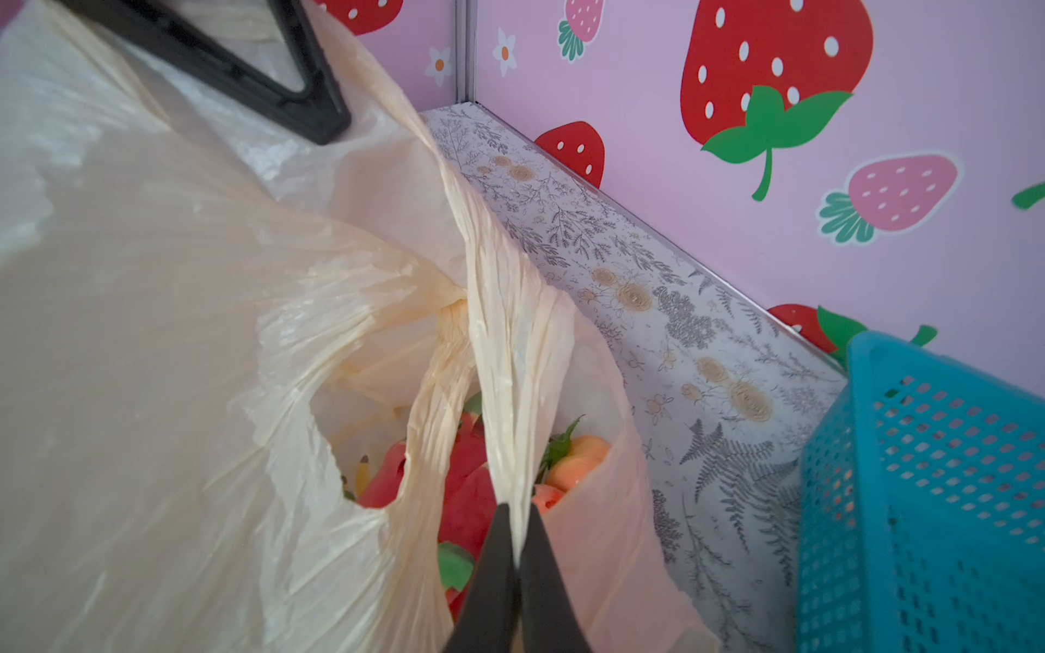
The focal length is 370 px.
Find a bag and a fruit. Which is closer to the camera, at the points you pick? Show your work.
Bag: pixel (270, 293), depth: about 13.8 cm
Fruit: pixel (898, 186), depth: about 32.9 cm
Compare the depths: 13.8 < 32.9
Answer: bag
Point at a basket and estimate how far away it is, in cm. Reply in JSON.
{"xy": [923, 454], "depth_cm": 28.7}
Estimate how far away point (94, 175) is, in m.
0.106
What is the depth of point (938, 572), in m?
0.271
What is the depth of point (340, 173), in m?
0.132
